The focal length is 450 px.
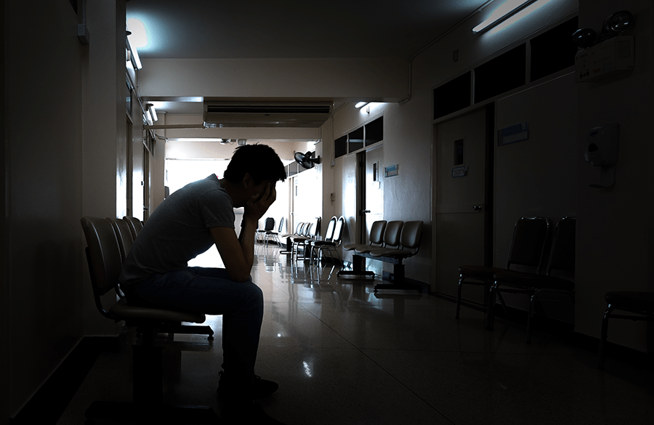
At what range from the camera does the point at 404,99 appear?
232 inches

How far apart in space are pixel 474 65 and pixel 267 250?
8291 millimetres

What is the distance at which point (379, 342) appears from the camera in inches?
116

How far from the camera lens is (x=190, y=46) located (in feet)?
17.5

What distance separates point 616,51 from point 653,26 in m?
0.20

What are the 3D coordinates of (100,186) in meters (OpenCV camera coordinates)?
(-1.35, -0.16, 2.70)

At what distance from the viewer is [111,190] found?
8.87 ft

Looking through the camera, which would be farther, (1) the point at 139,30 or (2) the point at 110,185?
(1) the point at 139,30

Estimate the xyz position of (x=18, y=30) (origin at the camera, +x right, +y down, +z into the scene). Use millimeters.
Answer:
(-1099, -650, 1612)

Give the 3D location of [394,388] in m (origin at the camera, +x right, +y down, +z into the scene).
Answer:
(0.32, 0.83, 2.13)

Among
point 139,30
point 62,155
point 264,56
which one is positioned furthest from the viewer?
point 264,56

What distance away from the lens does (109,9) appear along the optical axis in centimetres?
276

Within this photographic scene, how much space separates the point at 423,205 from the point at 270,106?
8.06 feet

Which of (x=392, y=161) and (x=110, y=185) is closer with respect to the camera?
(x=110, y=185)

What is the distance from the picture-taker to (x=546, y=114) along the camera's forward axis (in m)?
3.54

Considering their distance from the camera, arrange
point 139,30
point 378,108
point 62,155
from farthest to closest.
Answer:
point 378,108 → point 139,30 → point 62,155

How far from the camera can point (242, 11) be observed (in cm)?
446

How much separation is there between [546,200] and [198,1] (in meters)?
3.53

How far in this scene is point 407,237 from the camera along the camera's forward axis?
539 cm

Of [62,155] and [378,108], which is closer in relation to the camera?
[62,155]

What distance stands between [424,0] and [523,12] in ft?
2.96

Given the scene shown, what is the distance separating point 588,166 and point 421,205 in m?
2.66

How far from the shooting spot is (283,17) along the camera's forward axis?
4.57 metres
